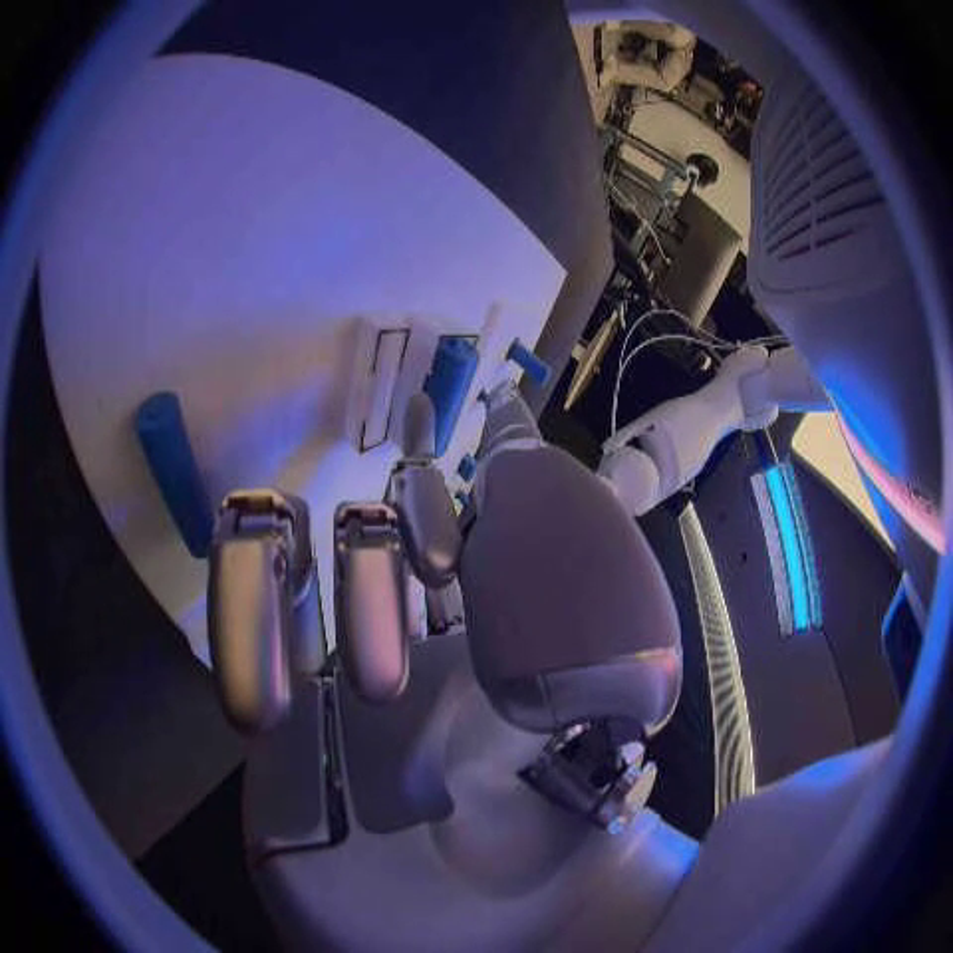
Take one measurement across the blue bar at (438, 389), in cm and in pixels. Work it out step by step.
True size ≈ 2.4 cm
Opposite edges: (423, 384), (464, 399)
Size in the image = √((464 − 423)² + (399 − 384)²) = 44 px
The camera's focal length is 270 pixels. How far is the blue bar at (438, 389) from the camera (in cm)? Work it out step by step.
Distance from the camera = focal length × true size ÷ size in the image = 270 × 2.4 ÷ 44 = 14.7 cm
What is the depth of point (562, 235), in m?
0.211
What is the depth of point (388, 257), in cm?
9.3
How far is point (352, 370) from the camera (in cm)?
11.1
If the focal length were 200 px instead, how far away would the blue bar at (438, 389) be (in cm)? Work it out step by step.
Distance from the camera = focal length × true size ÷ size in the image = 200 × 2.4 ÷ 44 = 10.9 cm
